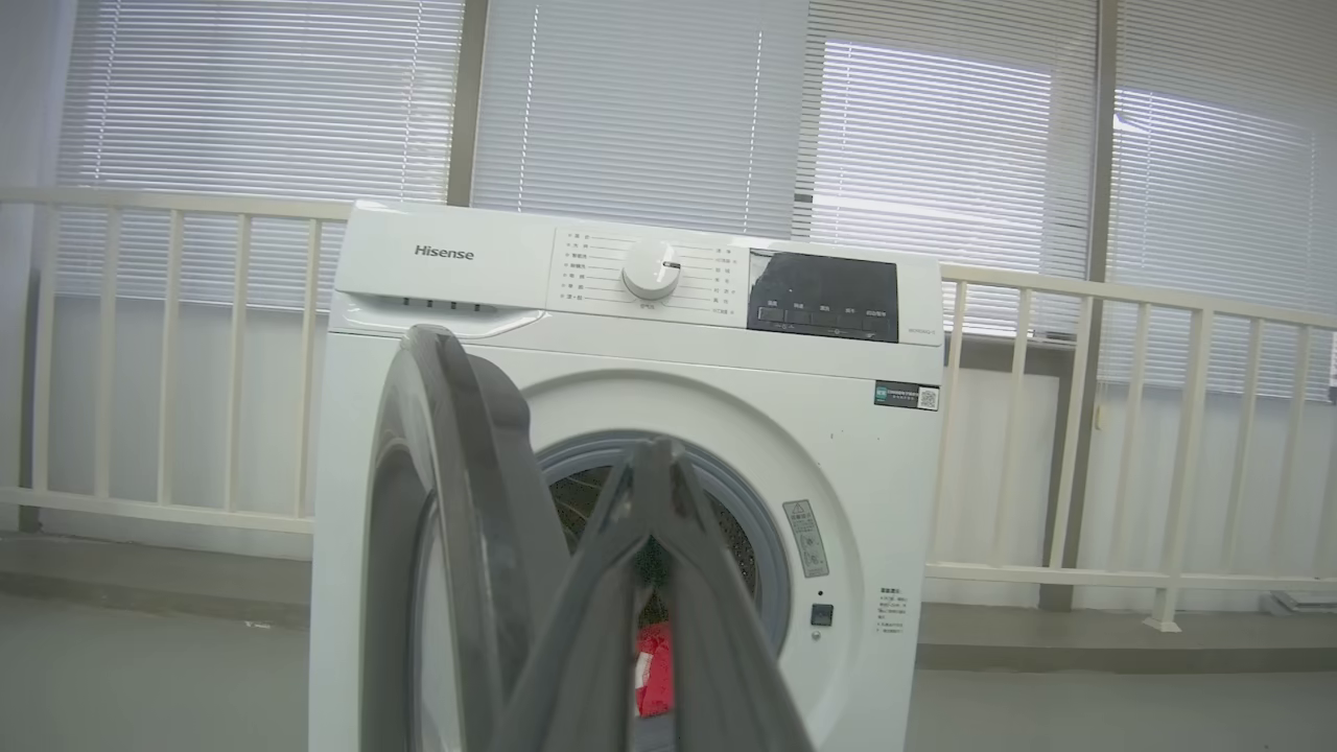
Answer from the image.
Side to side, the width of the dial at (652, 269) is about 5.2 cm.
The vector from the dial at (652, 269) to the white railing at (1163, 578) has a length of 164.8 cm.
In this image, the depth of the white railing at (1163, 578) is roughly 127.0 cm.
